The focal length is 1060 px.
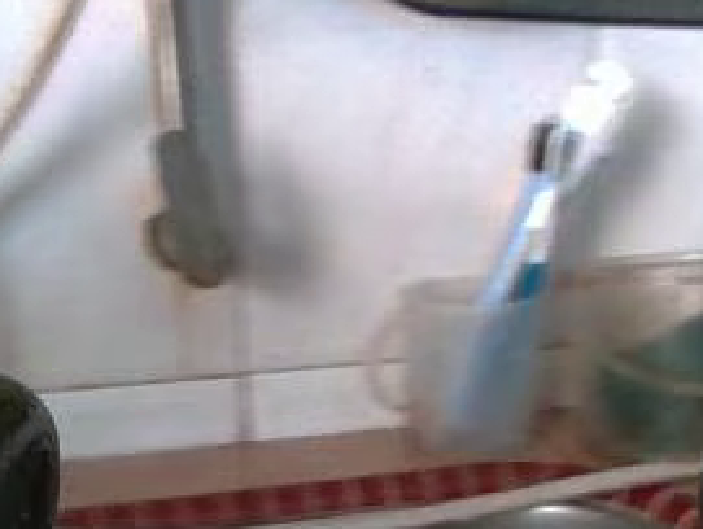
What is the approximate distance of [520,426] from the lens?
50.2cm

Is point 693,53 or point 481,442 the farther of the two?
point 693,53

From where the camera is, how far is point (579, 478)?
1.538ft

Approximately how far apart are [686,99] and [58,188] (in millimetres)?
324

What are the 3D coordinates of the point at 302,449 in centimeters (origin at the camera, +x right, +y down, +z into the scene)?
(-2.5, 9.3, 52.1)

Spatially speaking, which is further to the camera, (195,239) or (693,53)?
(693,53)

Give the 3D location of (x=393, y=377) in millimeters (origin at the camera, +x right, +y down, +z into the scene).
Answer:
(20, 57, 530)

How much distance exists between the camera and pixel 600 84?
46.7 cm

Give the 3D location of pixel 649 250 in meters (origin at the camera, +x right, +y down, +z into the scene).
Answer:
(0.159, -0.007, 0.572)

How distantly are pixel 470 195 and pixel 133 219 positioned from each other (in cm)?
17.0

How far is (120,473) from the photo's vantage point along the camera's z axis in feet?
1.616

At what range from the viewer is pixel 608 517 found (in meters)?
0.462

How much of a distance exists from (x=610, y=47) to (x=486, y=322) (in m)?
0.165

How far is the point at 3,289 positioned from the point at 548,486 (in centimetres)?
26.8

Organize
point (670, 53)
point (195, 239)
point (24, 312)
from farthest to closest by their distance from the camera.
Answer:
1. point (670, 53)
2. point (24, 312)
3. point (195, 239)

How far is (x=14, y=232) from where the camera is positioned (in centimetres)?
48.4

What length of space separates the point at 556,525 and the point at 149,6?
29.3 cm

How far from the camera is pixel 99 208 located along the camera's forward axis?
0.493 m

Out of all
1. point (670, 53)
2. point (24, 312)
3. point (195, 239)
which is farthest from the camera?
point (670, 53)

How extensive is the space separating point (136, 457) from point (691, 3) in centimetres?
35.4

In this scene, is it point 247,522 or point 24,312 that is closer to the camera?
point 247,522

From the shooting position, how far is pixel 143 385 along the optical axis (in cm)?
51.3

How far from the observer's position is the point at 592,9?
20.78 inches
